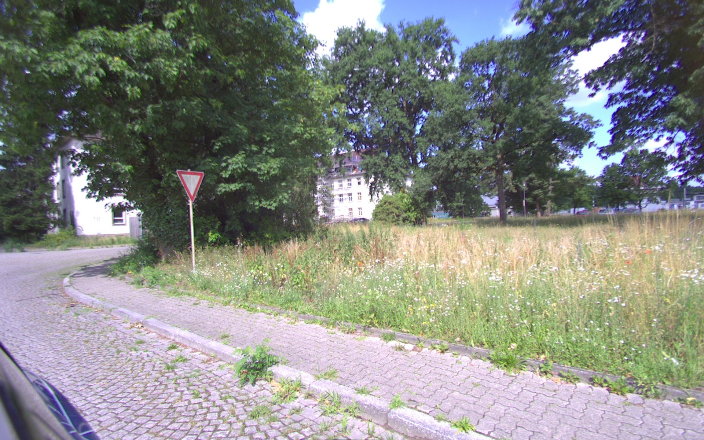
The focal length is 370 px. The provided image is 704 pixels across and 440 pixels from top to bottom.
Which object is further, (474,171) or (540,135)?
(474,171)

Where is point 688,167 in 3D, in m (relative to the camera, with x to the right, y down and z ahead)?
(17.74, -2.58, 18.99)

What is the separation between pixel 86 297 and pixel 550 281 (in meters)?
9.17

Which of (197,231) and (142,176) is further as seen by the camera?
(197,231)

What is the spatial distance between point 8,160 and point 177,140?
39.3m

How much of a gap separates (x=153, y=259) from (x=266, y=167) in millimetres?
4541

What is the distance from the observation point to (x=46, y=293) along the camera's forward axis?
9.71 meters

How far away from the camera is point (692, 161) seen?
18678mm

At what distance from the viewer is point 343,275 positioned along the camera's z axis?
7916mm

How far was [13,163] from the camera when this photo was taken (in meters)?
37.5

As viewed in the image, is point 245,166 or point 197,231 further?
point 197,231

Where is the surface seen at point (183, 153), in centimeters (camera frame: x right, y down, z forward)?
(-502, -196, 1125)

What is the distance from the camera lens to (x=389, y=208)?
3248 cm

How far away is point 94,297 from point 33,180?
41856 millimetres

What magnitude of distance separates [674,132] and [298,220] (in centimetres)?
1978

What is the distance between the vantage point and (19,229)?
37165 millimetres

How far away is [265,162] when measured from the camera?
1134 cm

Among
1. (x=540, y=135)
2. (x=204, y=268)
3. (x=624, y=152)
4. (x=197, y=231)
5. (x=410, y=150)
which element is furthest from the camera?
(x=410, y=150)

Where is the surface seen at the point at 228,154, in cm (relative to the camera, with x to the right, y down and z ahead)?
(-377, -201, 1171)

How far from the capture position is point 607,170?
68.9 m

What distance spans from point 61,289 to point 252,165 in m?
6.31

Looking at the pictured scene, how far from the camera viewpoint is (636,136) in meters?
20.5

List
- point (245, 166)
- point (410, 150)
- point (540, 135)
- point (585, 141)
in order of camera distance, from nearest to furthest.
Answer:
point (245, 166) < point (540, 135) < point (585, 141) < point (410, 150)
